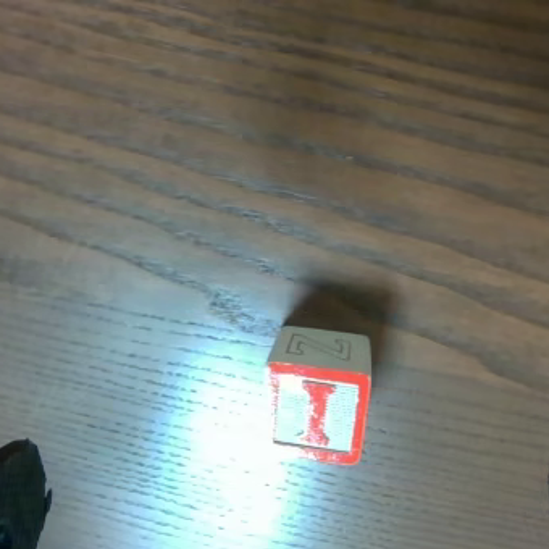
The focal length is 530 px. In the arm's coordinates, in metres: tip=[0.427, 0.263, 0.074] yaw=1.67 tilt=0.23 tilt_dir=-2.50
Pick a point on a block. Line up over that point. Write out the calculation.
Block: at (320, 365)
Where the gripper would land: (312, 369)
Offset right in the picture ≈ 0.002 m
Offset up in the picture ≈ 0.001 m
Picture right, in the arm's axes = (cos(yaw), sin(yaw)) = (cos(1.67), sin(1.67)) = (-0.099, 0.995)
Picture up, in the arm's axes = (-sin(yaw), cos(yaw)) = (-0.995, -0.099)
Move = offset right * picture right + offset up * picture up = 0.002 * (-0.099, 0.995) + 0.001 * (-0.995, -0.099) = (-0.001, 0.002) m
New position = tip + move = (0.427, 0.263) + (-0.001, 0.002) = (0.426, 0.265) m
Distance to move = sqrt((-0.001)^2 + 0.002^2) = 0.002 m
Lined up to begin with (within 0.02 m)? 0.002 < 0.02, so yes
